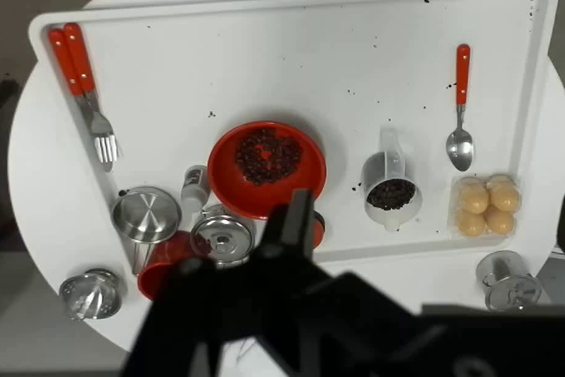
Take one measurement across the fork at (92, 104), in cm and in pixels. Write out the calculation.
True span ≈ 20.6 cm
Edges: (66, 23), (112, 165)
Span in pixels = √((112 − 66)² + (165 − 23)²) = 149 px
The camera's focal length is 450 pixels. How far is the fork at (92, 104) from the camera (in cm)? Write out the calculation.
Distance from the camera = focal length × true span / span in pixels = 450 × 20.6 / 149 = 62.2 cm
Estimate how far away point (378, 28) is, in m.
0.594
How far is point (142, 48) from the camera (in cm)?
58.3
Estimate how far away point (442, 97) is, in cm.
65.3
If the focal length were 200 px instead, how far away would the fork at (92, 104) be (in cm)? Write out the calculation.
Distance from the camera = focal length × true span / span in pixels = 200 × 20.6 / 149 = 27.7 cm
